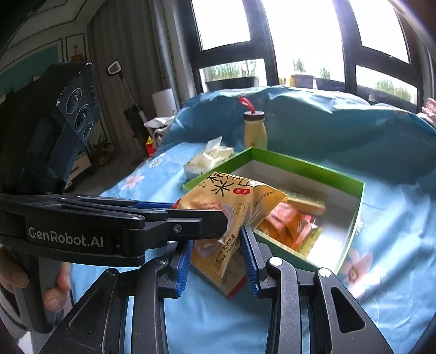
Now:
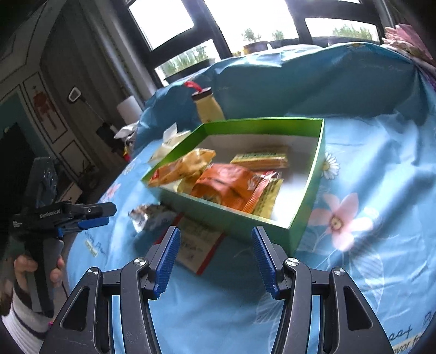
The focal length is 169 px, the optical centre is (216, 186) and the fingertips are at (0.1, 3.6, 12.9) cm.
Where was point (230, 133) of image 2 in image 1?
[274, 165]
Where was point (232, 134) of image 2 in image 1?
[276, 167]
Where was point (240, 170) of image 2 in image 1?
[294, 211]
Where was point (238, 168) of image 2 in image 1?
[292, 209]
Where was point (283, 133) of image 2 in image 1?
[324, 182]
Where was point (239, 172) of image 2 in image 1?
[293, 214]
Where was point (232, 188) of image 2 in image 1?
[286, 227]
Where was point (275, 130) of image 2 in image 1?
[318, 177]
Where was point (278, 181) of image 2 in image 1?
[318, 229]
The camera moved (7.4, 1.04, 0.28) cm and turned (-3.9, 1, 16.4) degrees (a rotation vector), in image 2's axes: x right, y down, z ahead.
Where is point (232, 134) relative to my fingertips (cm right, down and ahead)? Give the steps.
Same point in image 1: (276, 167)
Lens distortion: too large to triangulate
Estimated depth ~ 34.7 cm
Right of the camera ~ 3.3 cm
Down from the camera ~ -11.0 cm
Offset = (right, down, depth) - fingertips = (3.3, -11.0, 34.7) - (0.1, 3.6, 12.9) = (3.2, -14.6, 21.8) cm
Would the fingertips close on that exact spot? no
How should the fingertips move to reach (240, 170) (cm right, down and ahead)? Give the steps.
Same point in image 1: (294, 211)
Lens distortion: too large to triangulate
Estimated depth ~ 20.5 cm
Right of the camera = (x - centre x) * depth / focal length = (240 - 216) * 20.5 / 169 = 2.9 cm
Down from the camera = (y - centre y) * depth / focal length = (170 - 186) * 20.5 / 169 = -1.9 cm
Offset = (right, down, depth) - fingertips = (2.9, -1.9, 20.5) - (0.1, 3.6, 12.9) = (2.8, -5.5, 7.6) cm
Would the fingertips close on that exact spot? no
